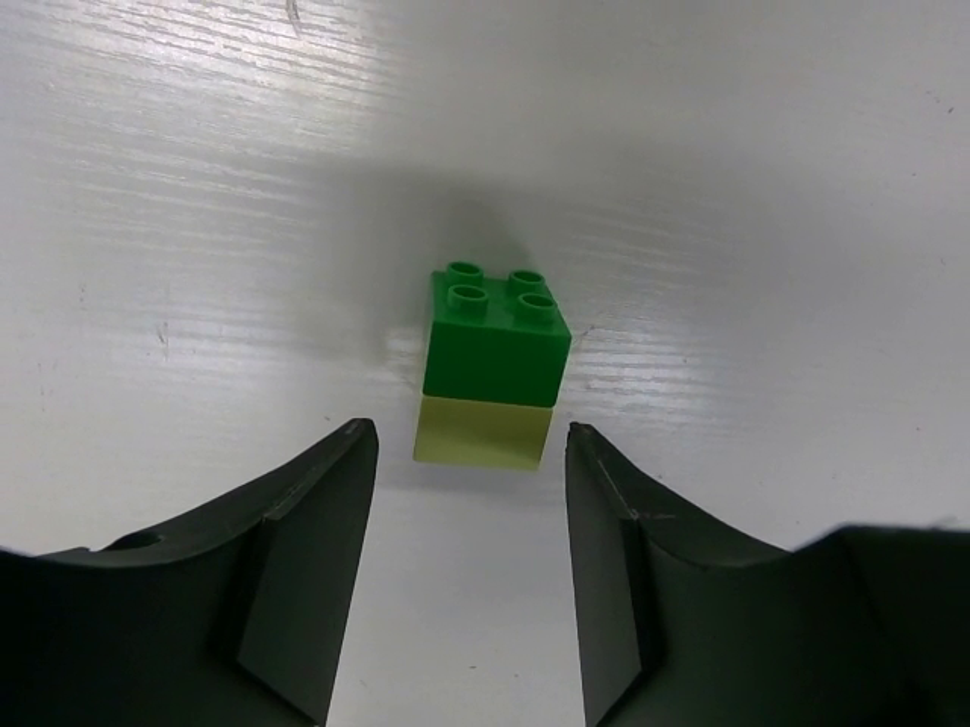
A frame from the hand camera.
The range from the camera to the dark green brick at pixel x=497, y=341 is 5 inches.
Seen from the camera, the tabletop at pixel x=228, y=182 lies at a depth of 6 inches.
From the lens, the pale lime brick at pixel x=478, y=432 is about 6 inches away.
